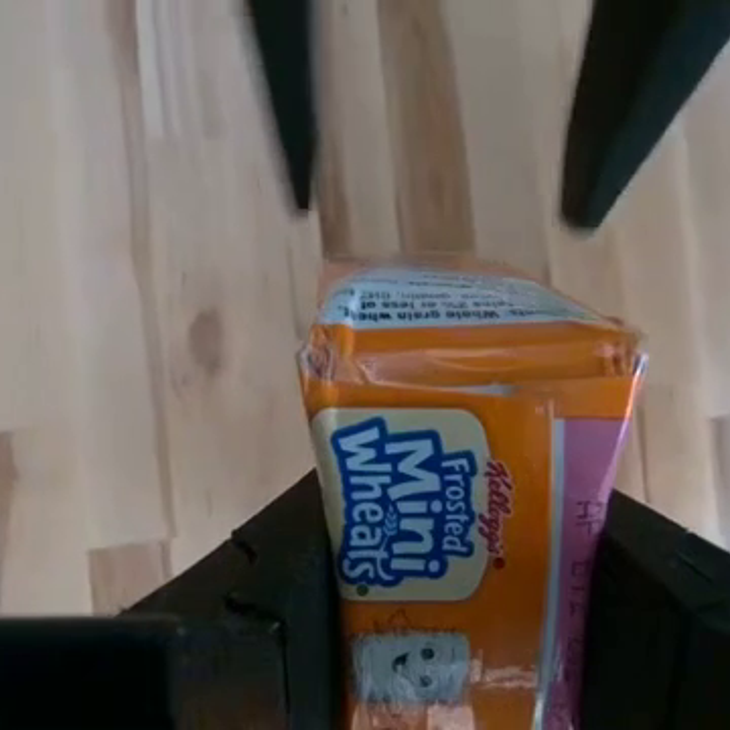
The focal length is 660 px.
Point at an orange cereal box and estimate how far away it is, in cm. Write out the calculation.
Pixel: (469, 376)
Edge pixels: (325, 494), (607, 494)
Span in pixels = 607 - 325 = 282 px
Actual span ≈ 3.3 cm
Distance from the camera = focal length · actual span / span in pixels = 660 · 3.3 / 282 = 7.7 cm
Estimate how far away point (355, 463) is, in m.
0.074
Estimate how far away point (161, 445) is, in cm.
33.9
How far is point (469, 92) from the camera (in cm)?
38.1
